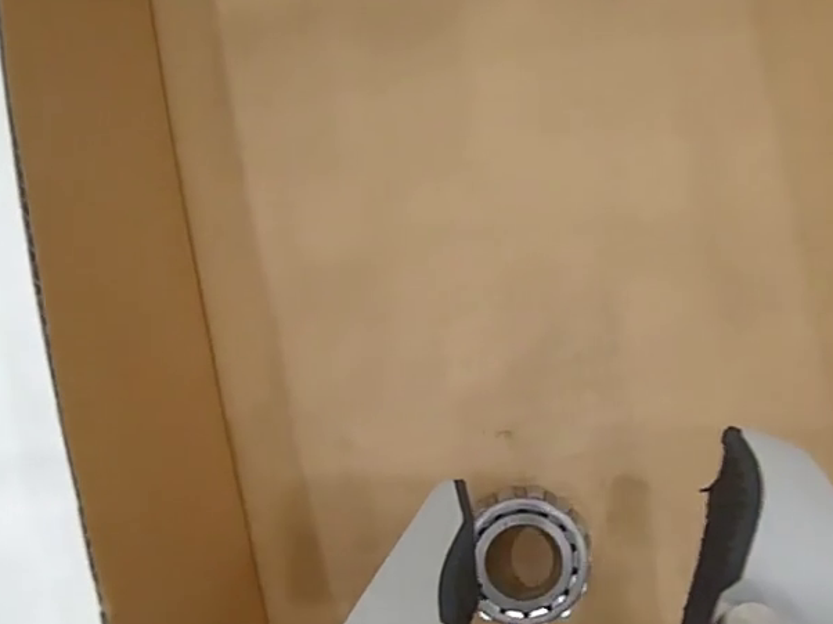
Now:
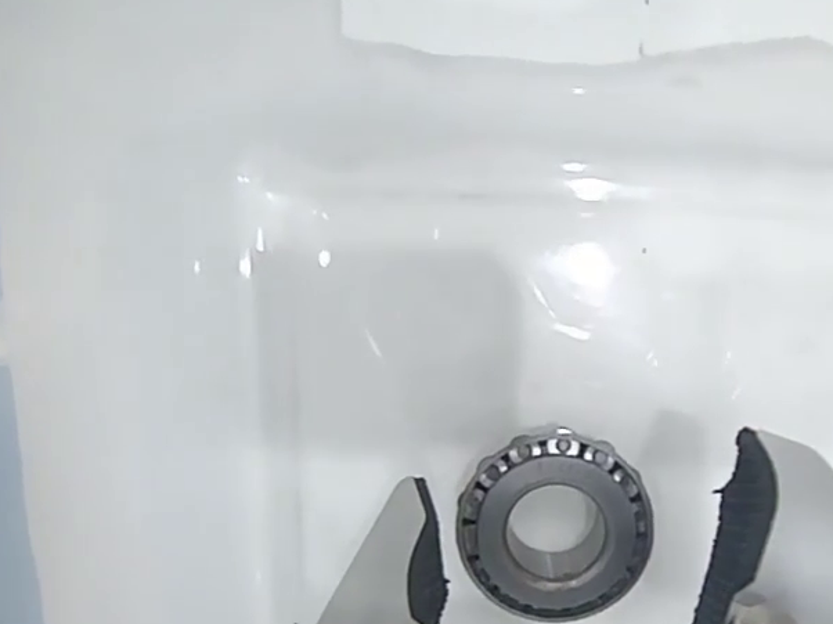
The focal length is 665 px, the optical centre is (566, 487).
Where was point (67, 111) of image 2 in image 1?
out of view
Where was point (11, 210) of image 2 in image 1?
out of view
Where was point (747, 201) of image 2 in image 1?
out of view
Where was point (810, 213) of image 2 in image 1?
out of view
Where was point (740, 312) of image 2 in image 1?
out of view
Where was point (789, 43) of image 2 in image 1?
out of view
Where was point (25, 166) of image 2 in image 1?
out of view
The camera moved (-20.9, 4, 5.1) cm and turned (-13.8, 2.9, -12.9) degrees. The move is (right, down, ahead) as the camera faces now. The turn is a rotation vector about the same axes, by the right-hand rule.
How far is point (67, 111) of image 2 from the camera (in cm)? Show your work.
Match in image 1: out of view, so can't triangulate
Estimated depth ≈ 11.4 cm
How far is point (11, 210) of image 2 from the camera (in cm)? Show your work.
Match in image 1: out of view, so can't triangulate
Estimated depth ≈ 11.8 cm
